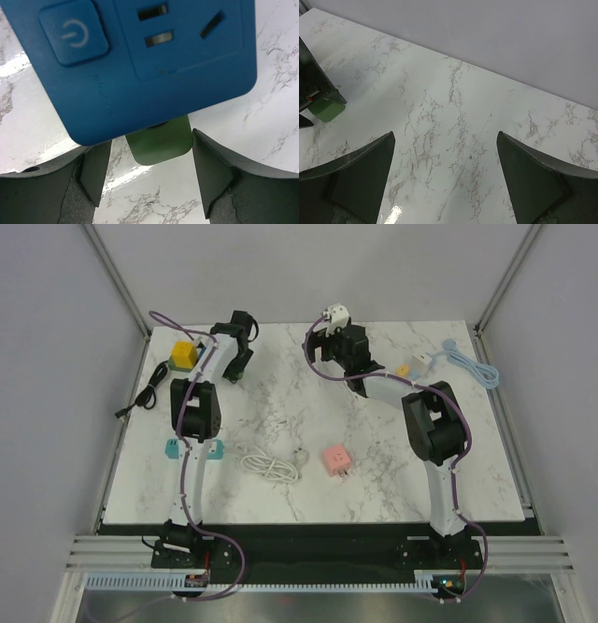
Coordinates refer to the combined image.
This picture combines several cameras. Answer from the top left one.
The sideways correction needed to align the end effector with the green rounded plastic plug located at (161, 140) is 8 mm to the right.
